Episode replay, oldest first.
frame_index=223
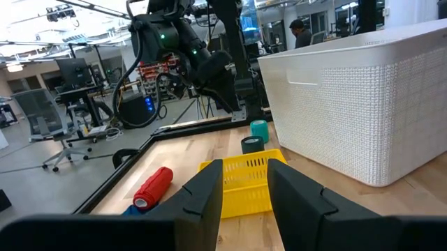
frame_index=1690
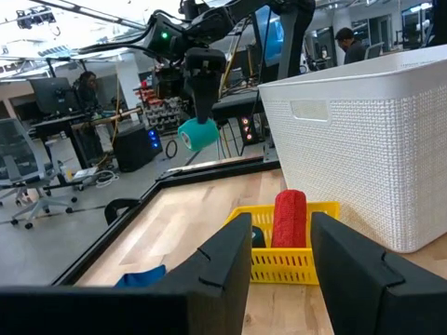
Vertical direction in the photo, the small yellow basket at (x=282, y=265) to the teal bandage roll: up.
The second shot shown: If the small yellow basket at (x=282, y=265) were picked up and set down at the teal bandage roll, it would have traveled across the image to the left.
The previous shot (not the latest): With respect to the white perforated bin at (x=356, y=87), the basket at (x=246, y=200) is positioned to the left in the frame.
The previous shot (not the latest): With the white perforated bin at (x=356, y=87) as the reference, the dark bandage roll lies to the left in the picture.
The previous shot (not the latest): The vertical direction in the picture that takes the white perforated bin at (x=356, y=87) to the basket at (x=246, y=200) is down.
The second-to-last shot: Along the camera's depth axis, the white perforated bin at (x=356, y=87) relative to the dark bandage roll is closer.
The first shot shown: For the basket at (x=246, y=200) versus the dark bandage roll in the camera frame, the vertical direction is down.
